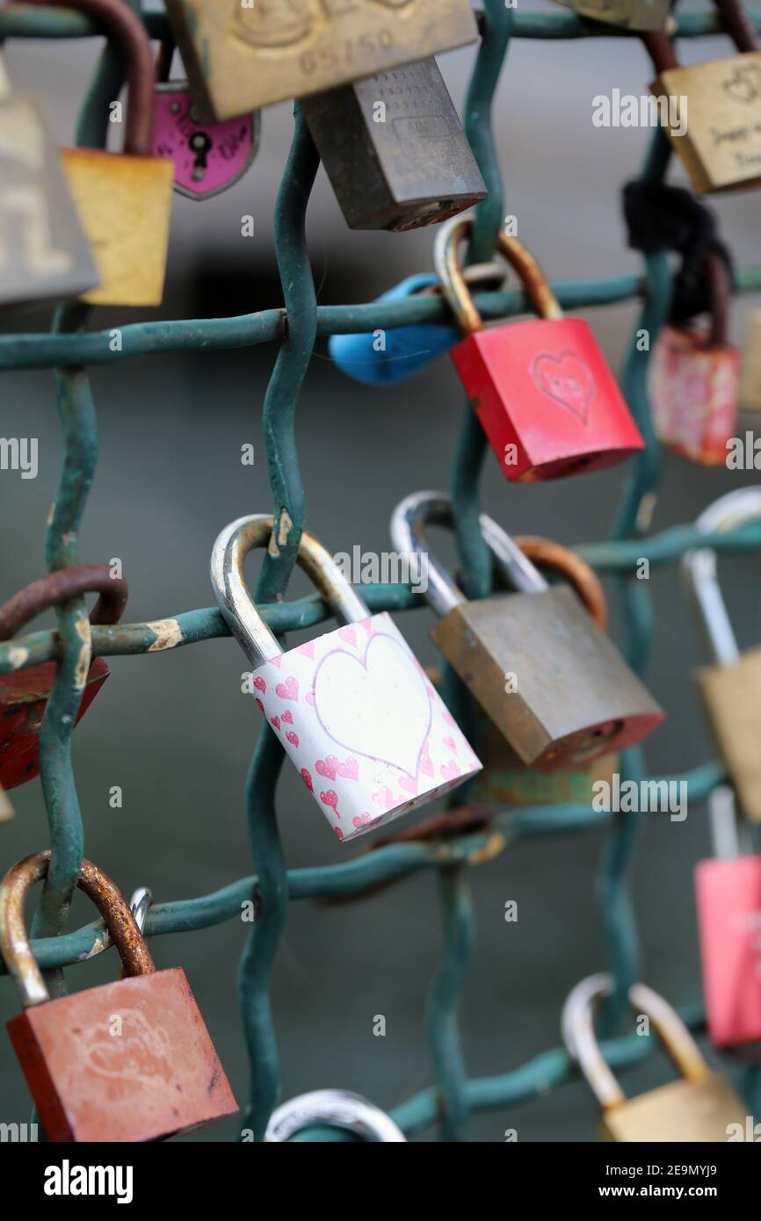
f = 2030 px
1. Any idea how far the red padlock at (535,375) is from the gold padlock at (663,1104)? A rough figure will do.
18 cm.
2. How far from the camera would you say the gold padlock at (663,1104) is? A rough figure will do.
49 cm.
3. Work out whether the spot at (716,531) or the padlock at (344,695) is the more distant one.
The spot at (716,531).
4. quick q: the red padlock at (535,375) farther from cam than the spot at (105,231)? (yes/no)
Yes.
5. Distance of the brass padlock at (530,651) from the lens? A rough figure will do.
44 cm.
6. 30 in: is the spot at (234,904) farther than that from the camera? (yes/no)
No.
